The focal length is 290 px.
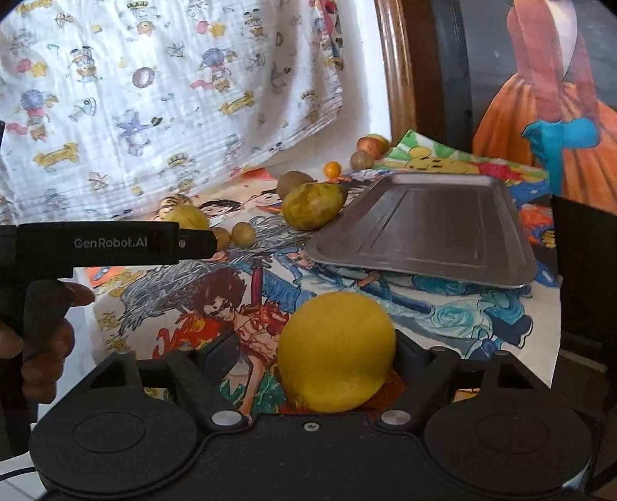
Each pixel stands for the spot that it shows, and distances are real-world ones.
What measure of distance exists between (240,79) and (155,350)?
0.440 m

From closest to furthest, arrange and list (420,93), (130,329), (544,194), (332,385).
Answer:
(332,385)
(130,329)
(544,194)
(420,93)

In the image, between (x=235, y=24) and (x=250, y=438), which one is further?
(x=235, y=24)

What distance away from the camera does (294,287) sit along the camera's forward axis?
227 millimetres

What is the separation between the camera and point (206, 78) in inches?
14.39

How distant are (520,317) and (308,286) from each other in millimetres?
160

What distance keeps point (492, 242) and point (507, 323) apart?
11.7 cm

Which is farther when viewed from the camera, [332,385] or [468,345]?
[468,345]

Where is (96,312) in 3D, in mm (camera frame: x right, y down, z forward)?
(-182, 39, 193)

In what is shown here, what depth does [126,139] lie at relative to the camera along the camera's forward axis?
12.69 inches

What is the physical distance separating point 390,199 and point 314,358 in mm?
318

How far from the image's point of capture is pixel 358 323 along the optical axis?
109mm

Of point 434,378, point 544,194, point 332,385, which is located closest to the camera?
point 434,378

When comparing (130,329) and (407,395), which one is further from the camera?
(130,329)

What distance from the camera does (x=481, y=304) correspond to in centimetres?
17.2

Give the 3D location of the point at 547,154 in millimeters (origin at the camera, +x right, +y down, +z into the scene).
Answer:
(661, -314, 563)

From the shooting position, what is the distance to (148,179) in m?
0.363

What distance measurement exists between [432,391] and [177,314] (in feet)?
0.590

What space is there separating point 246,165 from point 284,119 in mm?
126

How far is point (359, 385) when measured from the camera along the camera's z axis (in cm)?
10.0

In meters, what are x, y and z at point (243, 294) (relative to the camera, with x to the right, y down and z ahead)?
(-0.052, 0.021, 0.215)

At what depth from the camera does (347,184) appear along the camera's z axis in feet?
1.532

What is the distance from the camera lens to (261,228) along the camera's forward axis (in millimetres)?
336
